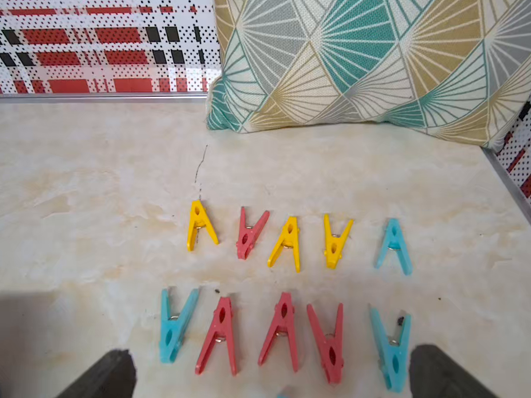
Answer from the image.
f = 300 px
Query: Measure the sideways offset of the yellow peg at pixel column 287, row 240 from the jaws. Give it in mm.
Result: right: 18 mm
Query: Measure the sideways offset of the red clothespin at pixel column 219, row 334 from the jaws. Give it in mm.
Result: left: 40 mm
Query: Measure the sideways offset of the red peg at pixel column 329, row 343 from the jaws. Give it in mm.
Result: right: 47 mm
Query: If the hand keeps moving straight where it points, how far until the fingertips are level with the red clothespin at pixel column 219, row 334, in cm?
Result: approx. 10.9 cm
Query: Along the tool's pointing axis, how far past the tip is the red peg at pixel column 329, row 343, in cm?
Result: approx. 9.9 cm
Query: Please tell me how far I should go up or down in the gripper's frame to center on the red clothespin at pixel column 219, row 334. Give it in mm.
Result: down: 109 mm
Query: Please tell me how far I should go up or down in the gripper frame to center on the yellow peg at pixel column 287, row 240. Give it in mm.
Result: down: 74 mm
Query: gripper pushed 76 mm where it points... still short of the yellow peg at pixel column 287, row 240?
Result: yes
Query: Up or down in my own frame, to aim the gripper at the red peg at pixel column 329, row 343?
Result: down
